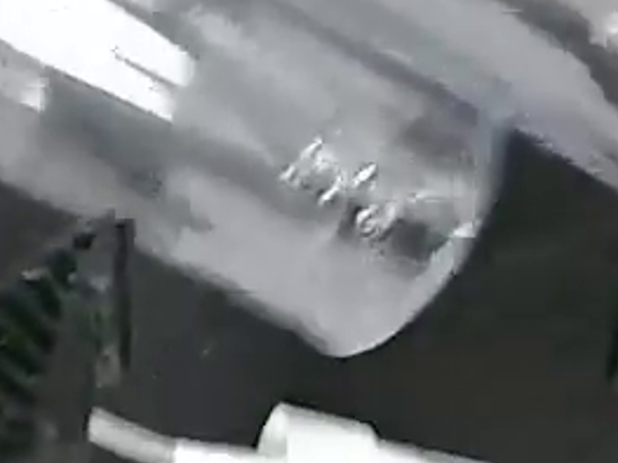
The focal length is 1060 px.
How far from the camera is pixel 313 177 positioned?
0.170m

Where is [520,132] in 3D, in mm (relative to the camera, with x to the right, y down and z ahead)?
(33, -16, 170)

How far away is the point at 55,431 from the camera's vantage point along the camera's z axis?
0.107 meters

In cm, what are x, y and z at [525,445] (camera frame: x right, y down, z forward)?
(3.9, 3.9, 20.6)

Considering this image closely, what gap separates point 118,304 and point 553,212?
8.3 cm

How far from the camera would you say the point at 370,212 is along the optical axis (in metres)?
0.174

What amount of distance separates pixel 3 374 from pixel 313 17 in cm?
7.5

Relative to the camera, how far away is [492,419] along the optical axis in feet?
0.662

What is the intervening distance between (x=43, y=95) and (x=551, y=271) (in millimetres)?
89

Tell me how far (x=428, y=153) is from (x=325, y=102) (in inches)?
0.74

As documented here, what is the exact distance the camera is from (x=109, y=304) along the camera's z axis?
122 mm

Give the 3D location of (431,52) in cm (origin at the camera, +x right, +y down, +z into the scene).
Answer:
(1.8, -2.6, 15.7)

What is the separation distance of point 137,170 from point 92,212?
1.2 centimetres

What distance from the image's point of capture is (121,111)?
0.533 feet

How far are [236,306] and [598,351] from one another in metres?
0.064

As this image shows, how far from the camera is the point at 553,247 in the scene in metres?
0.182

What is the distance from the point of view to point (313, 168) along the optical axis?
16.9cm

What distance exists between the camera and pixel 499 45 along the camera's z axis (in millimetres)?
153
